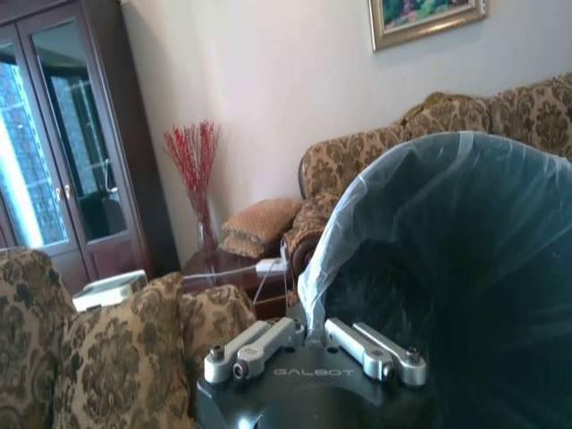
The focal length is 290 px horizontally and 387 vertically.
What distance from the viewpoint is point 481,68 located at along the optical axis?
6.753 ft

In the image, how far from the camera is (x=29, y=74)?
181.6 centimetres

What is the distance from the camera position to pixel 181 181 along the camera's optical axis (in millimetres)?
2304

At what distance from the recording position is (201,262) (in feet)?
6.62

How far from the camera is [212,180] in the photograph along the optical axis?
228.0 cm

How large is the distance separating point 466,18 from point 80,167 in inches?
108.23

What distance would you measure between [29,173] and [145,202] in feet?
2.52

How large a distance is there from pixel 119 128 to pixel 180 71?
0.56m

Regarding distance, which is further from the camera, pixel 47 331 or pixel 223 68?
pixel 223 68

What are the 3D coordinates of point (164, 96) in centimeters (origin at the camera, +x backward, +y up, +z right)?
(-220.1, 69.8, -96.4)

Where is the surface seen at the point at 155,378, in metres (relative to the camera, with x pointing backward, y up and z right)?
(-0.830, -0.345, -0.390)

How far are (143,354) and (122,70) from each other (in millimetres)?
1753

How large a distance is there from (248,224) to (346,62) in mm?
1139

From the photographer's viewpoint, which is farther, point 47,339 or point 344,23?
point 344,23

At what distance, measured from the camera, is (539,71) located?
2034 millimetres

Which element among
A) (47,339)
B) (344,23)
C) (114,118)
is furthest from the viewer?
(344,23)

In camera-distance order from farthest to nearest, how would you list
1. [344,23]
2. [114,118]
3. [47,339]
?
[344,23] → [114,118] → [47,339]

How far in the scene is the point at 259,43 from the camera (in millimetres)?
2114

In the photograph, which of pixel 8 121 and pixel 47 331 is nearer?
pixel 47 331

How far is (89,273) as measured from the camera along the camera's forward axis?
2037mm

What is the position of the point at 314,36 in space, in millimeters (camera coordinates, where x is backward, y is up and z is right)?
(-2091, 985, 163)

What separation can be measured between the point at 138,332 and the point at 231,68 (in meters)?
1.68

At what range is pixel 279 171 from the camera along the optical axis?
2236 mm
